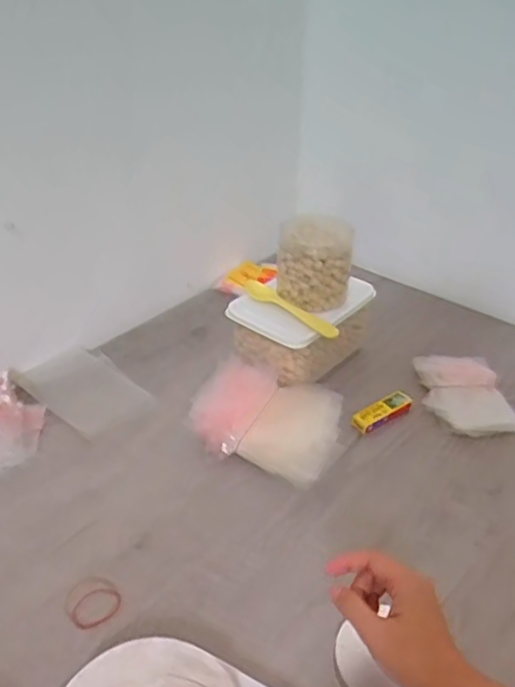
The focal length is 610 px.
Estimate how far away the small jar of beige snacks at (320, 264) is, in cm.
80.2
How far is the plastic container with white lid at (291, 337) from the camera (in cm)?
83.1
